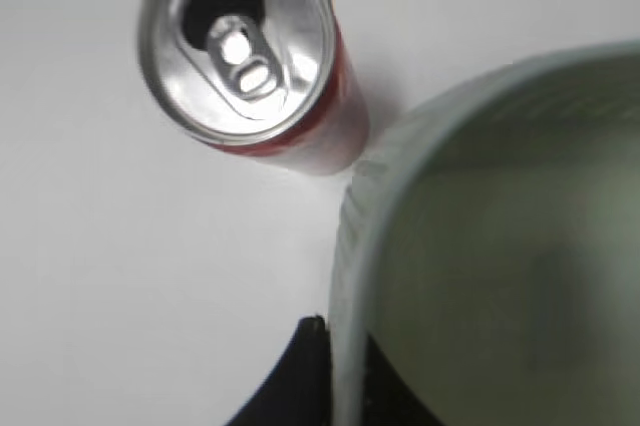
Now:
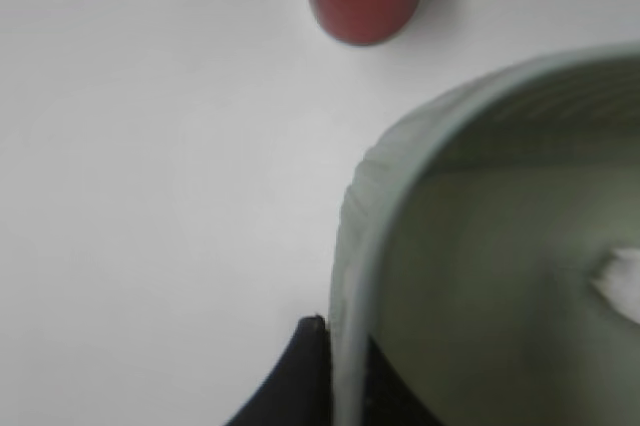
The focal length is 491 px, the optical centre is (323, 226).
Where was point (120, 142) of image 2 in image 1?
[128, 280]
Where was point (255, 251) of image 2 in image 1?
[254, 364]
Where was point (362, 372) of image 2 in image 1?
on the gripper
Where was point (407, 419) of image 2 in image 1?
on the gripper
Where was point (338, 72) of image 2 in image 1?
[306, 206]
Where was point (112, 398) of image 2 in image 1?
out of view
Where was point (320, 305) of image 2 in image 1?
hidden
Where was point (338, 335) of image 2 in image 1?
on the gripper
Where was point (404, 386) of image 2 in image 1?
on the gripper
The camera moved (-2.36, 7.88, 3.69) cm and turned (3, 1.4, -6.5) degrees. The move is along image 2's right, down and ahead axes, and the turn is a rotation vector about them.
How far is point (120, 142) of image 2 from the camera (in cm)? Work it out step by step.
Match in image 1: (128, 280)
Lens distortion: small
Without the rotation = (128, 280) rotated by (-3, -1.4, 6.5) degrees = (106, 283)
Parallax in y = 283 - 142 = 141 px
Pixels from centre = 283 - 226 = 57 px
Depth = (focal length · move down - pixels from centre · move ahead) / parallax = (491 · 7.88 - 57 · 3.69) / 141 = (3869.08 - 210.33) / 141 = 3658.75 / 141 = 25.9 cm
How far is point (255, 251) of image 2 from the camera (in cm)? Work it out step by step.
Match in image 1: (254, 364)
Lens distortion: small
Without the rotation = (254, 364) rotated by (-3, -1.4, 6.5) degrees = (224, 383)
Parallax in y = 383 - 251 = 132 px
Pixels from centre = 383 - 226 = 157 px
Depth = (focal length · move down - pixels from centre · move ahead) / parallax = (491 · 7.88 - 157 · 3.69) / 132 = (3869.08 - 579.33) / 132 = 3289.75 / 132 = 24.9 cm
